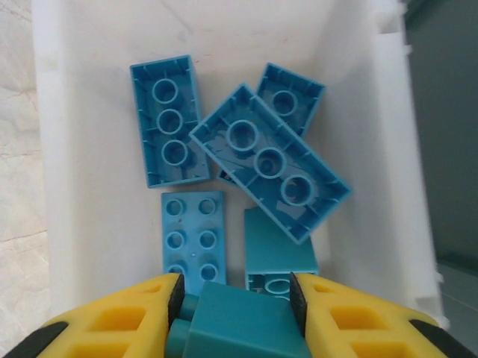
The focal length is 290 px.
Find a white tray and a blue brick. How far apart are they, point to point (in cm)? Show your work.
White tray: pixel (346, 44), depth ≈ 11.2 cm
Blue brick: pixel (165, 87), depth ≈ 14.9 cm
Gap across the image ≈ 7.8 cm
Depth gap = 14.9 - 11.2 = 3.7 cm
Distance = sqrt(gap across the image^2 + depth gap^2) = sqrt(7.8^2 + 3.7^2) = 8.6 cm
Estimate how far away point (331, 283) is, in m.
0.08
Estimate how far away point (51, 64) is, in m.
0.10
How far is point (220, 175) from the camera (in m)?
0.15
